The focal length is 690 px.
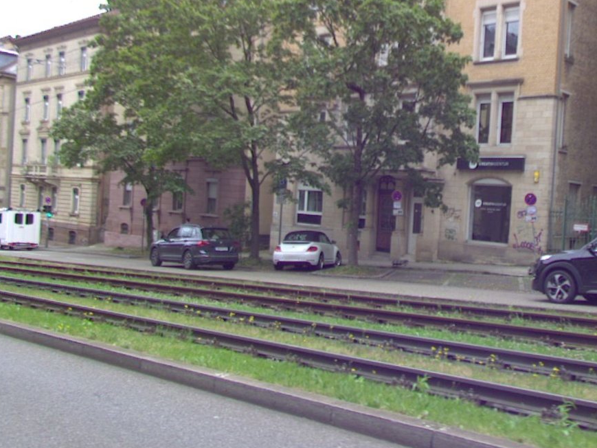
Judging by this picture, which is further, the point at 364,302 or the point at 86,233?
the point at 86,233

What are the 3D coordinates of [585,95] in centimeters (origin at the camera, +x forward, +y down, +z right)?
(2547, -484, 1117)

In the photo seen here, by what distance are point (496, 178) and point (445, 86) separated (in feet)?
23.8

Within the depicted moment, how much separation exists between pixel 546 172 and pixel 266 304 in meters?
15.3

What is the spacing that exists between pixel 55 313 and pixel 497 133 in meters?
19.1

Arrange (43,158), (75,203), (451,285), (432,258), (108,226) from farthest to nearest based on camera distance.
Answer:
1. (43,158)
2. (75,203)
3. (108,226)
4. (432,258)
5. (451,285)

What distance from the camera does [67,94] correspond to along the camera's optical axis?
5427cm

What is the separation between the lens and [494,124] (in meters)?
30.4

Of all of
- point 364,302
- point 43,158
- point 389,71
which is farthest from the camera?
point 43,158

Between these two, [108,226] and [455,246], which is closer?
[455,246]

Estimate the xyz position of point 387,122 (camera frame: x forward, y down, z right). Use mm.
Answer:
(21206, -3093, 2805)

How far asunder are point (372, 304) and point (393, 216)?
18.9 m

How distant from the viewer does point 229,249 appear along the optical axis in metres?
24.4

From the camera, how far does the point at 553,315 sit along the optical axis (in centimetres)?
991

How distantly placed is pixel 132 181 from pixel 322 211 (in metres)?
11.2

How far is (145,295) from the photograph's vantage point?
13.1 metres

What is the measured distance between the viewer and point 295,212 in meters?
34.5

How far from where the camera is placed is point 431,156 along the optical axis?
27.4 metres

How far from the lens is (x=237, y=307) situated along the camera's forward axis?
10802mm

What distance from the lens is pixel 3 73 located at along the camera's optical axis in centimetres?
6305

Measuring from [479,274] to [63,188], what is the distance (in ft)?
130

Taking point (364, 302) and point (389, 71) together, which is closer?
point (364, 302)

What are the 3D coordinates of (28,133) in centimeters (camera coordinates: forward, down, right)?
(5889, -723, -2177)
